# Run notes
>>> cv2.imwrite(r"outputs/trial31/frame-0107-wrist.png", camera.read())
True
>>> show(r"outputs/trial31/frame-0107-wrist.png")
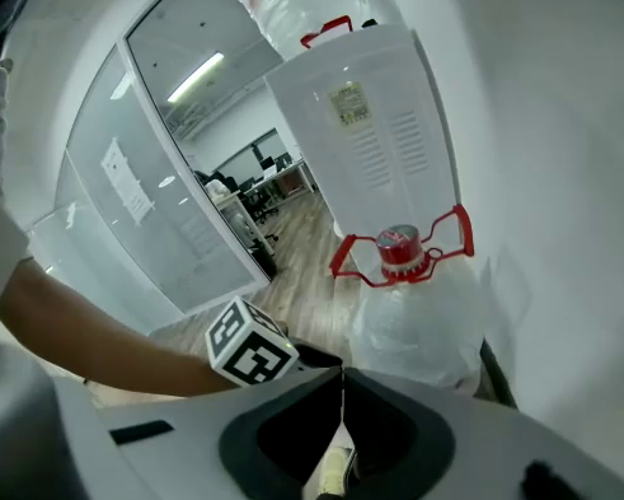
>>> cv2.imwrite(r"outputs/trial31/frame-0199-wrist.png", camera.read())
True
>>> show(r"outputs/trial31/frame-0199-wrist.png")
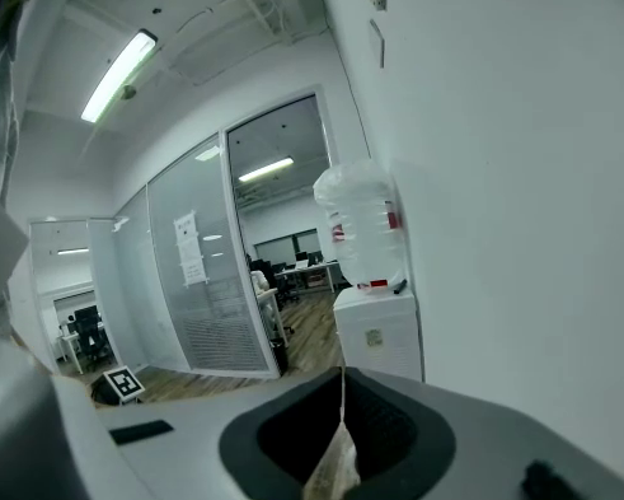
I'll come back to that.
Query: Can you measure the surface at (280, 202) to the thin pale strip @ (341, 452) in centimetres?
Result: It comes to 463.0 centimeters.
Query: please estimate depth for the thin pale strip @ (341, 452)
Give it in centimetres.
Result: Close to 66.9 centimeters.
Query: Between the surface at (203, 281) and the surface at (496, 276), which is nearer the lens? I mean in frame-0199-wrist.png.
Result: The surface at (496, 276) is nearer the lens.
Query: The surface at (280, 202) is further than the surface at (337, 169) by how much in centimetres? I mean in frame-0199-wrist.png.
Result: The surface at (280, 202) sits 404.7 centimeters further back.
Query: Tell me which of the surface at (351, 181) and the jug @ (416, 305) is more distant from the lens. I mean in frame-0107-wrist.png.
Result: The surface at (351, 181) lies farther out.
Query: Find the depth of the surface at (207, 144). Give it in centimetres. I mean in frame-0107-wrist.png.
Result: It's about 374.2 centimeters away.
